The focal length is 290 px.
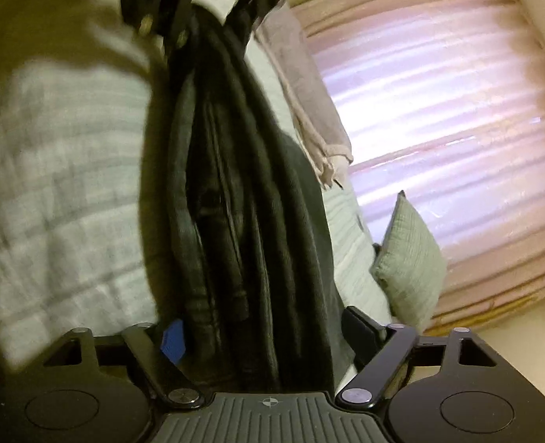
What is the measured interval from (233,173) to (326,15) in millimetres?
1925

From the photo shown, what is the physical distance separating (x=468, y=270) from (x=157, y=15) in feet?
6.318

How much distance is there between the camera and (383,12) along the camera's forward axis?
139.4 centimetres

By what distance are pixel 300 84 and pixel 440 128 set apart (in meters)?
1.262

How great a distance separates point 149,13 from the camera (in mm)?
94

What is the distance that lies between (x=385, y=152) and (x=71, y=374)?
1.765m

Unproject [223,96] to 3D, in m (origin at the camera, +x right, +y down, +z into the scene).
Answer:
(-0.024, -0.064, 0.138)

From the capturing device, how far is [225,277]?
11.2 cm

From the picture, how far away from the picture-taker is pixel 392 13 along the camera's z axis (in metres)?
1.379

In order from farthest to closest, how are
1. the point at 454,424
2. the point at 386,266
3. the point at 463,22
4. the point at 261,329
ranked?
1. the point at 463,22
2. the point at 386,266
3. the point at 261,329
4. the point at 454,424

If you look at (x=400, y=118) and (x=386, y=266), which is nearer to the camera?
(x=386, y=266)

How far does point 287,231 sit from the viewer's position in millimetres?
116

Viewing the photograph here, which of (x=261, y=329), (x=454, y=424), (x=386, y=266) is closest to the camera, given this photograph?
(x=454, y=424)

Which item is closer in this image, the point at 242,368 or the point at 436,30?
the point at 242,368

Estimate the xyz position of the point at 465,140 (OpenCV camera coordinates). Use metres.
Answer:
(1.155, -0.495, 1.436)

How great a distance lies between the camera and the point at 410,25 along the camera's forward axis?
1.372 meters

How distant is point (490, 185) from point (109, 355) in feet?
6.352

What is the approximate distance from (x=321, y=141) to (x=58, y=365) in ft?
2.093

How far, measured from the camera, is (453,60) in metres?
1.355

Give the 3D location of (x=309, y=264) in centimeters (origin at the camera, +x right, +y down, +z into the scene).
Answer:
(1.4, 1.7, 11.2)

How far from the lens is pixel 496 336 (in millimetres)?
1391

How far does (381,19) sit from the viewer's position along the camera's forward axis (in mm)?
1416

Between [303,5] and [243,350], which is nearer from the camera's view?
[243,350]
